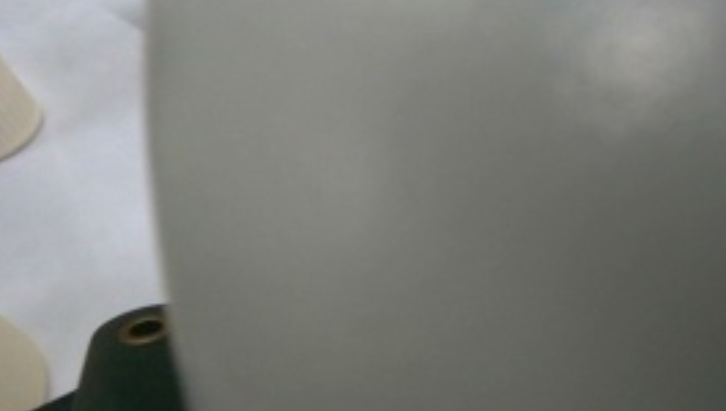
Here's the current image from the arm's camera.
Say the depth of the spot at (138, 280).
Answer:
roughly 0.295 m
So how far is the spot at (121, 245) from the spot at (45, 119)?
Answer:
roughly 0.116 m
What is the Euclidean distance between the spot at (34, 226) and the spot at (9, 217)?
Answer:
roughly 0.016 m
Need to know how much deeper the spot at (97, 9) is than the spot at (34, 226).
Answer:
roughly 0.111 m
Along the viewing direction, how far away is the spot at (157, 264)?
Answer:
roughly 0.299 m
